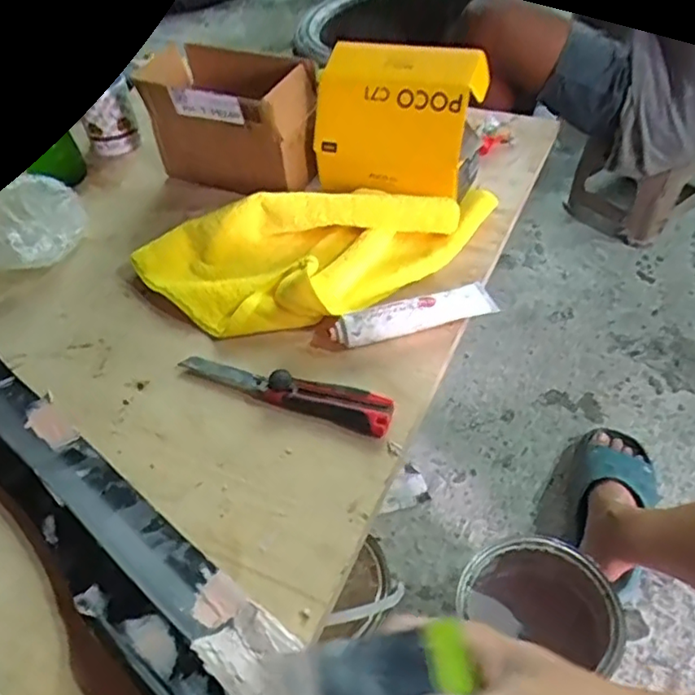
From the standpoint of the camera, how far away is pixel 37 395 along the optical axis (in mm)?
627

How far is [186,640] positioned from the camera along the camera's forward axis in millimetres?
438

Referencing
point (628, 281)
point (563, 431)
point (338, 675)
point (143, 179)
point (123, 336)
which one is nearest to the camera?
point (338, 675)

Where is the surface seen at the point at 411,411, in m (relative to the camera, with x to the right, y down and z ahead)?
(0.060, 0.060, 0.590)

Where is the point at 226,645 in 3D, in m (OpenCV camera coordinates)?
(-0.083, 0.206, 0.434)

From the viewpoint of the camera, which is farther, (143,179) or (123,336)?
(143,179)

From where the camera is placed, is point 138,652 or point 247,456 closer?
point 138,652

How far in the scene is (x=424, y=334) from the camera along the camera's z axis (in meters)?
0.64

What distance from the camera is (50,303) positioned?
0.73m

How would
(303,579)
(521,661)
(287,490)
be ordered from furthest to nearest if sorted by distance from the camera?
1. (287,490)
2. (303,579)
3. (521,661)

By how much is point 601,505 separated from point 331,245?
1.571ft

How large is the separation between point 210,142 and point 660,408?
804 millimetres

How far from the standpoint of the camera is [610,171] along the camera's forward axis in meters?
1.24

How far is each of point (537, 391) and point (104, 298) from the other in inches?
28.67

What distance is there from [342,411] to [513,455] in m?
0.52

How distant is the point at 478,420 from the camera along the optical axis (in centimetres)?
106.6

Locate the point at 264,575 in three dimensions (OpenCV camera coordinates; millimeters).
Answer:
(-64, 178, 490)

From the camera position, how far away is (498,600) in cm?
72.6

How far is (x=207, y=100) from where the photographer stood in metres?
0.76

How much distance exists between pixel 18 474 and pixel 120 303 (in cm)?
24.0

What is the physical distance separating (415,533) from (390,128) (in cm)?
56.8

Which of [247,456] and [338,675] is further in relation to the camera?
[247,456]

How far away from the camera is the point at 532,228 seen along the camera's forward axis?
1.37 meters
